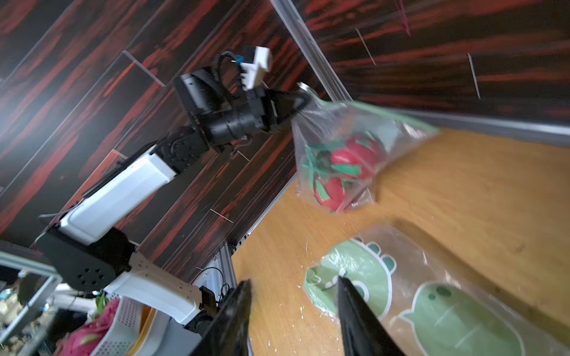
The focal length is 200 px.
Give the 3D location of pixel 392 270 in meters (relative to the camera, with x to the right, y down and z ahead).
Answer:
(0.162, 0.137, 0.312)

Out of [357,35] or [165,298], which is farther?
[357,35]

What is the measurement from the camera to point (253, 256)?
685mm

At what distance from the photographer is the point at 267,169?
31.77 inches

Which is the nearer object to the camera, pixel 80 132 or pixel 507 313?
pixel 507 313

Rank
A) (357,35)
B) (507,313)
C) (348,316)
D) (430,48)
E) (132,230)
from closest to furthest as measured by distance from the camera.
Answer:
(348,316) < (507,313) < (430,48) < (357,35) < (132,230)

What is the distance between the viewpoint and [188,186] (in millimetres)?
708

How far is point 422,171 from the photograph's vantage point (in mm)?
466

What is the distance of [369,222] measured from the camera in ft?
1.581

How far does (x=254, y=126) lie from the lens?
13.99 inches

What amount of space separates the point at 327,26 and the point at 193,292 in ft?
2.457

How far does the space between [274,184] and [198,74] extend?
554mm

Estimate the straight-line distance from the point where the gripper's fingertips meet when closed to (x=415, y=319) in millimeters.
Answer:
268

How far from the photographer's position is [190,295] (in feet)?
1.493

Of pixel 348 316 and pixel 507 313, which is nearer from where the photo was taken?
pixel 348 316

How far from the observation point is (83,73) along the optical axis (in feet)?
1.656

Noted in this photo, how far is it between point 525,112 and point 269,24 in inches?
26.13

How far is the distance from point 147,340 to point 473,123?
3.784ft

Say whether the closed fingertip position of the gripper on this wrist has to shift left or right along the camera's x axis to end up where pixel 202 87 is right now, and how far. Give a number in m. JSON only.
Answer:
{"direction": "left", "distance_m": 0.147}

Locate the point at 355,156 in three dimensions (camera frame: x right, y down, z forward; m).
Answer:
(0.134, -0.038, 0.403)

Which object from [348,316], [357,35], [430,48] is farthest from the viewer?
[357,35]

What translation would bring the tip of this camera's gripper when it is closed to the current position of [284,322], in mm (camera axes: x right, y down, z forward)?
(-10, 276, 385)

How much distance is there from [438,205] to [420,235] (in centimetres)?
7.1

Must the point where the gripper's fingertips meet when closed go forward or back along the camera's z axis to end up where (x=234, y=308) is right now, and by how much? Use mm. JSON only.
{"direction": "back", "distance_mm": 19}

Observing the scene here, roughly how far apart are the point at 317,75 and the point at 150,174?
63.6cm

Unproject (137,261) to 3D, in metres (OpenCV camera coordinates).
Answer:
(-0.287, 0.151, 0.378)

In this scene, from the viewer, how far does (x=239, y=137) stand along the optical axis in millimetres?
365
